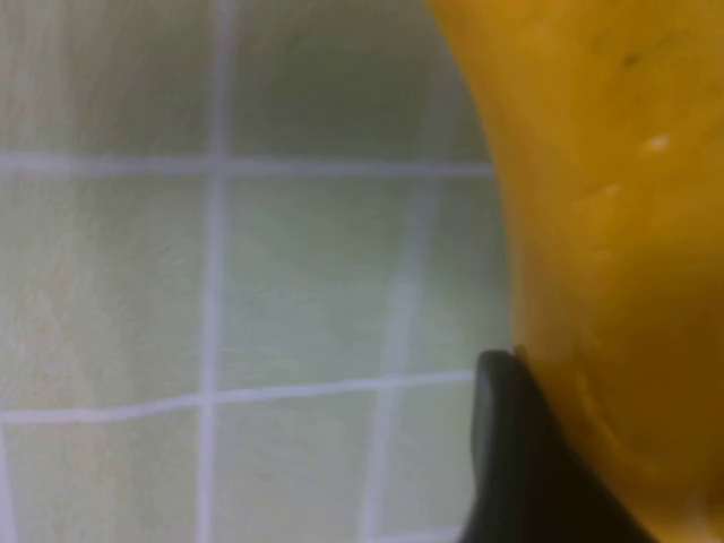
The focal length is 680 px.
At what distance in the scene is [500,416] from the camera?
0.095 meters

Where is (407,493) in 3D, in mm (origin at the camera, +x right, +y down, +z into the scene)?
(14, 63, 208)

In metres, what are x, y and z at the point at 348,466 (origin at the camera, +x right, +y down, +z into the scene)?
(-0.003, 0.051, 0.194)

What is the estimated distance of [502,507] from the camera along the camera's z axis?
74mm

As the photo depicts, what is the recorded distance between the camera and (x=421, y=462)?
204 mm

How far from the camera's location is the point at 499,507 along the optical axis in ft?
0.244

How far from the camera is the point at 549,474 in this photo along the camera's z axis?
0.081 m

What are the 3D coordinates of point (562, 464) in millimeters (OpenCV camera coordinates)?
(25, 22, 84)

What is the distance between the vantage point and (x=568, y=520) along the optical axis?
0.235 feet

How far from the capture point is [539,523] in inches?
2.82

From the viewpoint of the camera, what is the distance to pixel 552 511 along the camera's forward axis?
7.4 centimetres

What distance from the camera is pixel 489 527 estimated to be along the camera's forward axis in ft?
0.232
